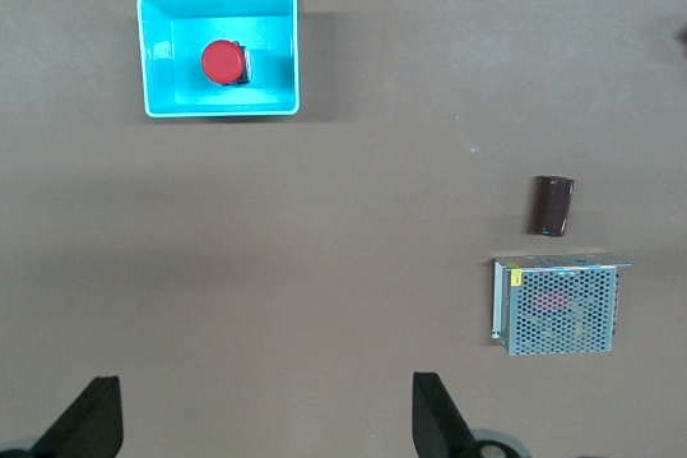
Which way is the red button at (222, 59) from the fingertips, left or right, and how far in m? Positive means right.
-0.060
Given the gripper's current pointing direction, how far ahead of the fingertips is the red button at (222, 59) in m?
0.291
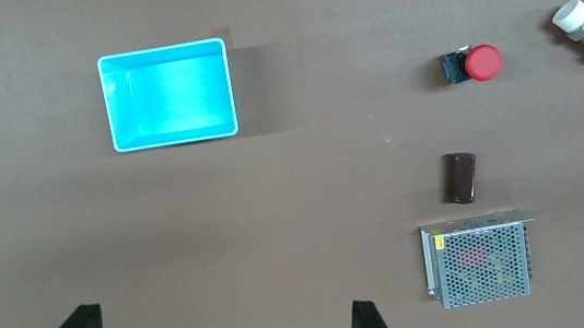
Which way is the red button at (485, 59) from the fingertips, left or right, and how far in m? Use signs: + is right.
+0.255
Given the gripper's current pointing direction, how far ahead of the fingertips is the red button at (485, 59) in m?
0.301
